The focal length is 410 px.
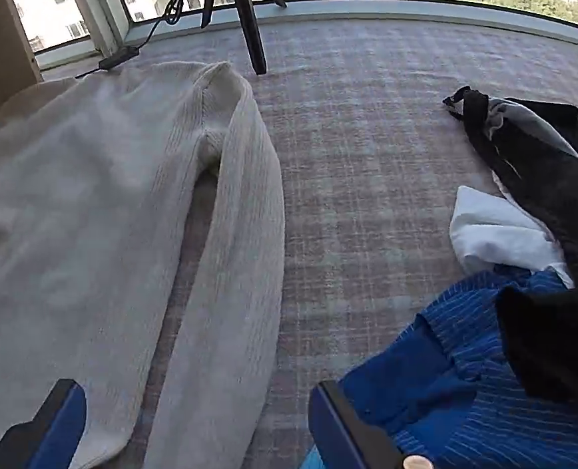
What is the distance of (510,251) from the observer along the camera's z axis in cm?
24.4

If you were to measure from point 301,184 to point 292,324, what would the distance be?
125mm

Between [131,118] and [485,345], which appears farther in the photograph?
[131,118]

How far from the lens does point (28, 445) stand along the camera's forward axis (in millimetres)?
64

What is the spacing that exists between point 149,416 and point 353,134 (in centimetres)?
29.5

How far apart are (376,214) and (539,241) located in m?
0.129

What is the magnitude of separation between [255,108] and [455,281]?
260 millimetres

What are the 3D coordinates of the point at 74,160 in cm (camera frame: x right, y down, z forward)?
(-22.3, -8.4, 39.0)

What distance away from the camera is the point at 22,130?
0.435 meters

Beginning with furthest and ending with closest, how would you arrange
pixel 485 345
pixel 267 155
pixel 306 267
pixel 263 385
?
pixel 267 155, pixel 306 267, pixel 263 385, pixel 485 345

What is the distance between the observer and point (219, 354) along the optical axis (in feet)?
0.831

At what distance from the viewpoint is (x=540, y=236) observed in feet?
0.841

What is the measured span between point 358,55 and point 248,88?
152 millimetres

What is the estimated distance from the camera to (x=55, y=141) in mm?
416

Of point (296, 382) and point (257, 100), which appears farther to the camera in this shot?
point (257, 100)

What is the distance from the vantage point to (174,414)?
0.229m

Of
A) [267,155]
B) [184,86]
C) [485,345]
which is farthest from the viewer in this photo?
[184,86]

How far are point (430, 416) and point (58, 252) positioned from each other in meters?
0.311

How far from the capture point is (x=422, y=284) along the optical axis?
276 mm

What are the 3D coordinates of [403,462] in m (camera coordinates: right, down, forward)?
(0.026, 0.046, 0.074)

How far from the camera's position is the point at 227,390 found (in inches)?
9.38

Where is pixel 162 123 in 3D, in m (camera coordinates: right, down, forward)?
(-0.129, -0.121, 0.411)

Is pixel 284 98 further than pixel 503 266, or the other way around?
pixel 284 98
